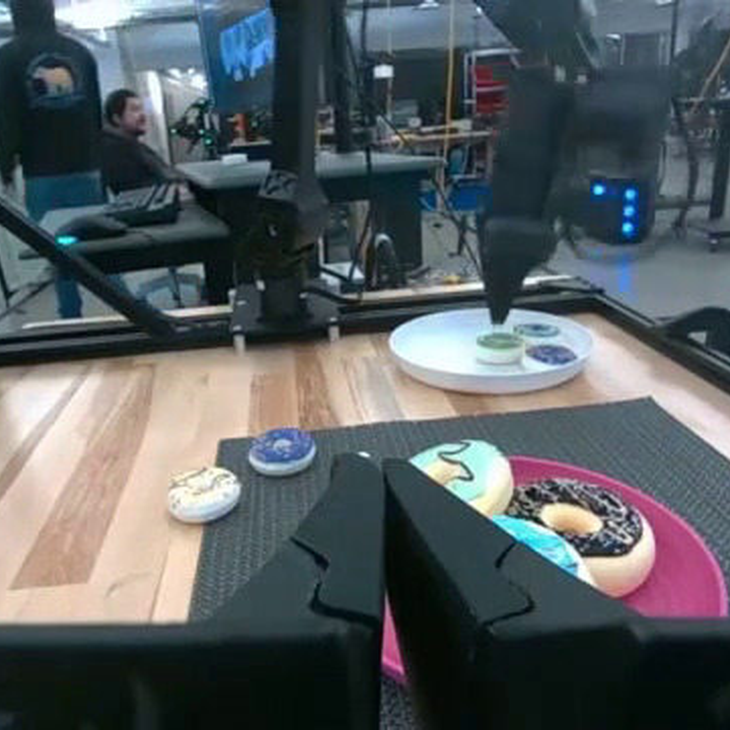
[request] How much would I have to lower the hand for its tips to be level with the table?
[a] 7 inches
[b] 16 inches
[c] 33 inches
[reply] a
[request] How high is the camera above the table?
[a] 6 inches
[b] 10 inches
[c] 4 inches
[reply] b
